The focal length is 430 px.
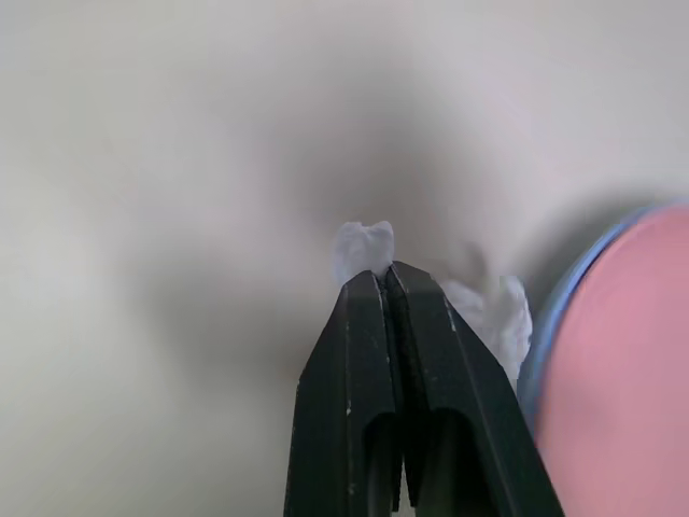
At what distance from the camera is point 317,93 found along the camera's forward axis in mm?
143

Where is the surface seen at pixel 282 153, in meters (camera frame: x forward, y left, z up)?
(0.134, 0.017, 0.033)

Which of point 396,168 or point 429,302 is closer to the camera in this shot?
point 429,302

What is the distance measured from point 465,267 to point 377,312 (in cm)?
8.8

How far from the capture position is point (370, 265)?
9.7cm

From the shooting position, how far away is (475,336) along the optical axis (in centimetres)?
6.3

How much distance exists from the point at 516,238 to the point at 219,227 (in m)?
0.108

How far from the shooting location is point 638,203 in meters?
0.186

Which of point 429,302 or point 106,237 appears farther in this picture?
point 106,237

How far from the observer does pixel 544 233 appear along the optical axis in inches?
6.40

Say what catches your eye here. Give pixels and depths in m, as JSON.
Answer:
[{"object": "crumpled white scrap", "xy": [364, 246], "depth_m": 0.107}]

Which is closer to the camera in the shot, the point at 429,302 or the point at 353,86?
the point at 429,302

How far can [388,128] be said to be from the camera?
15.2cm

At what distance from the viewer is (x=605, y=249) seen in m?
0.161

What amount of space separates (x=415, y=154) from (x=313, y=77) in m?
0.045

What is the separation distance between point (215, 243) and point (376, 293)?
6.1cm

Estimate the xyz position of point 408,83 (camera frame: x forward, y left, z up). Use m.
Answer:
(0.160, -0.027, 0.066)

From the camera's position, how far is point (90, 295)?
0.348ft
